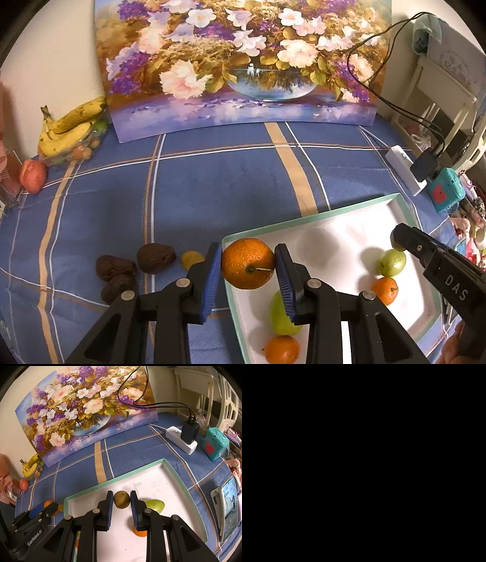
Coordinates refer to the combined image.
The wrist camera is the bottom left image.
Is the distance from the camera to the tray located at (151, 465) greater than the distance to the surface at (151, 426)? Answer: no
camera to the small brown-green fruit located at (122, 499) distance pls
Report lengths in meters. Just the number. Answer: 0.113
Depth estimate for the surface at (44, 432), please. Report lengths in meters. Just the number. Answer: 0.270
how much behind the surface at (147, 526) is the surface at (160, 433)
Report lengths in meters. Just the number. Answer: 0.241
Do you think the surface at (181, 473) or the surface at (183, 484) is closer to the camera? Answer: surface at (183, 484)
